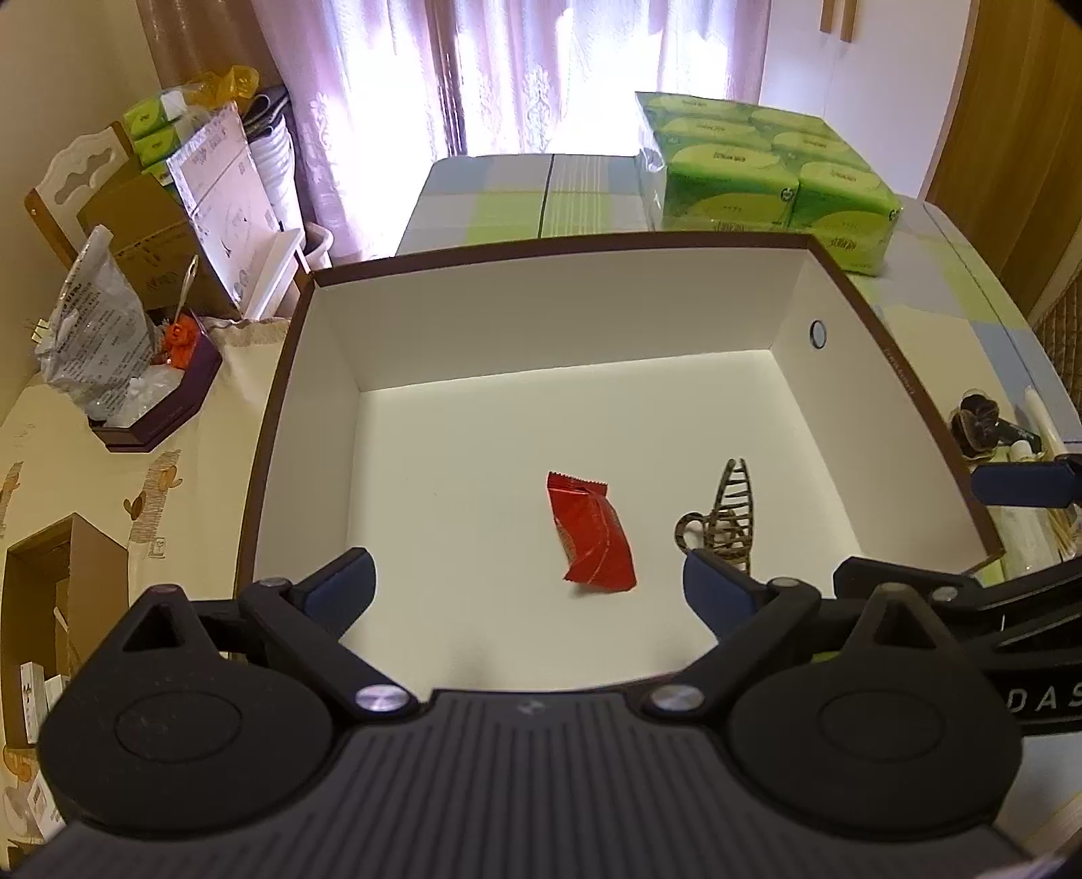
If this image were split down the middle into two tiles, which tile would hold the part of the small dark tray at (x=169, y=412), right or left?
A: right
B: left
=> B: left
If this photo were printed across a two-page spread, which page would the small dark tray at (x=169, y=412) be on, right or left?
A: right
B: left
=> B: left
